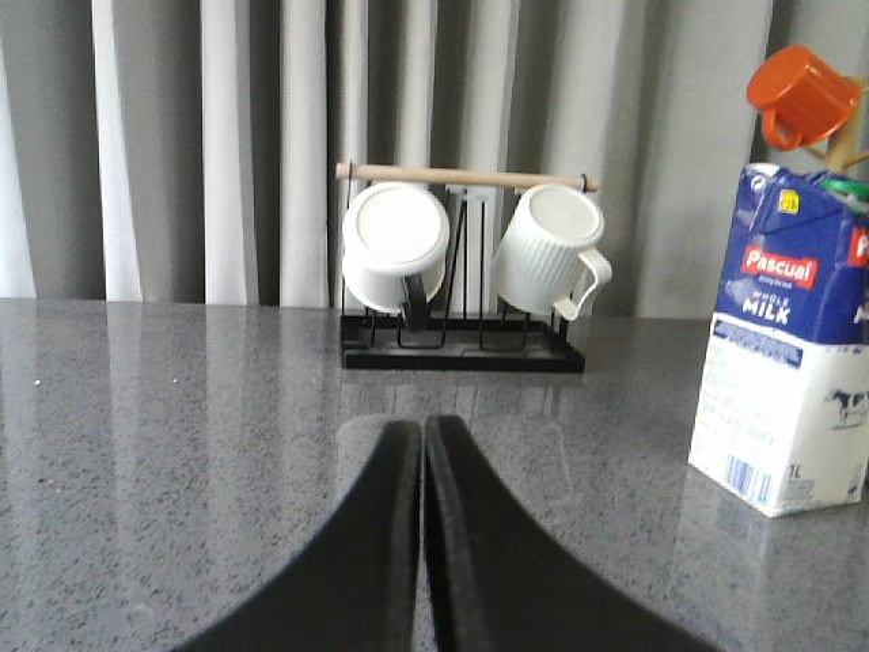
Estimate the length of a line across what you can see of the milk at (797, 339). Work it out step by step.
Physical size ≈ 19.9 cm
Opposite edges: (769, 516), (824, 173)
Size in pixels = √((824 − 769)² + (516 − 173)²) = 347 px
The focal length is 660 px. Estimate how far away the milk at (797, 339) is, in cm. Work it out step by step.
Depth = focal length × physical size / size in pixels = 660 × 19.9 / 347 = 37.9 cm
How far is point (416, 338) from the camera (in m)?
0.669
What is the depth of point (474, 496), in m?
0.086
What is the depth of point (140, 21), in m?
0.672
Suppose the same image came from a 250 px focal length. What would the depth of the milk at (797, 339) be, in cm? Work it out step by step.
Depth = focal length × physical size / size in pixels = 250 × 19.9 / 347 = 14.3 cm
